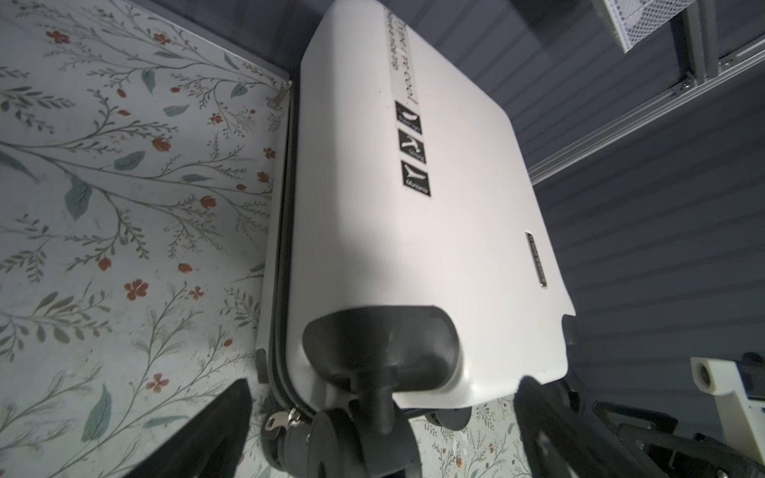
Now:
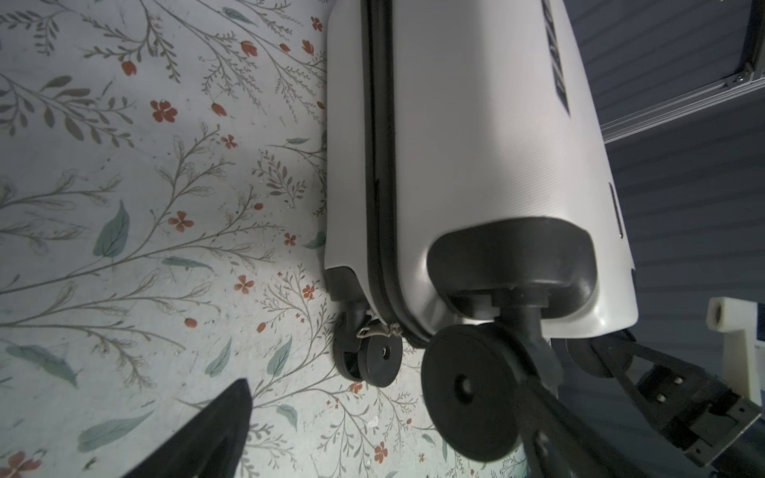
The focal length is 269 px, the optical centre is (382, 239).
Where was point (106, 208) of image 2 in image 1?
[91, 395]
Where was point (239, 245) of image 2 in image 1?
[212, 386]
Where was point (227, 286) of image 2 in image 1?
hidden
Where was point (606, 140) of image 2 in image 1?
[577, 158]
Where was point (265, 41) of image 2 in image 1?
[222, 189]
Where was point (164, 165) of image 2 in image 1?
[140, 337]
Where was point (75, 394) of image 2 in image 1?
out of view
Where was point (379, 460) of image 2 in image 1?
out of view
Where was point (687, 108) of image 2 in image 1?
[645, 119]
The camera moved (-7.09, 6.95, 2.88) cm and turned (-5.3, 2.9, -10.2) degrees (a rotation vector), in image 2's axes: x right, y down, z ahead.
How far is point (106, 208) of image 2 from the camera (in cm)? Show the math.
In image 1: (91, 395)
Lens distortion: small, but non-square pixels can throw off triangulation
Depth ≈ 17.2 cm
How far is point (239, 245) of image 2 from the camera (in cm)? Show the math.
In image 1: (212, 386)
Lens distortion: small, but non-square pixels can throw off triangulation
Depth ≈ 22.2 cm
